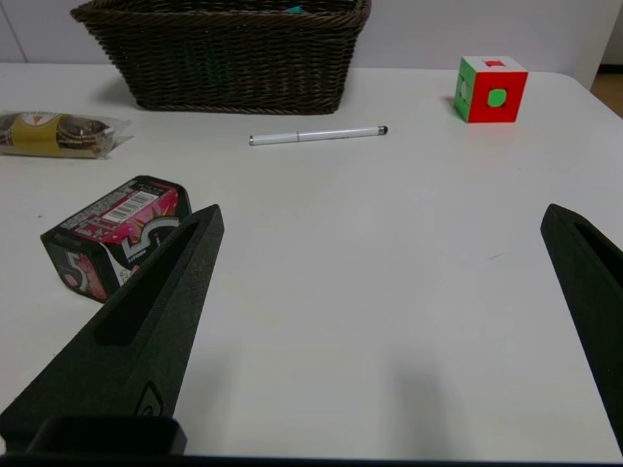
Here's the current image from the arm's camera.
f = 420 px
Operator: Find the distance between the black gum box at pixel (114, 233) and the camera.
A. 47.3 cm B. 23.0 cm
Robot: B
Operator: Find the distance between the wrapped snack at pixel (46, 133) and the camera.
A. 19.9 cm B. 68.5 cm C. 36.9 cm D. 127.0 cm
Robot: C
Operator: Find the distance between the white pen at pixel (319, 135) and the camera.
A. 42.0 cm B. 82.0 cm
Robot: A
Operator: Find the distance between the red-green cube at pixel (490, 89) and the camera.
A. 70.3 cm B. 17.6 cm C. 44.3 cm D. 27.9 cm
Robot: C
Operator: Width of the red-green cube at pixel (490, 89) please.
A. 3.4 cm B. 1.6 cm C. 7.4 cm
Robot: C
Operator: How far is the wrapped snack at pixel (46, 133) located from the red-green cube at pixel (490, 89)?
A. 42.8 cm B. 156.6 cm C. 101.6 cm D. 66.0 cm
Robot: A
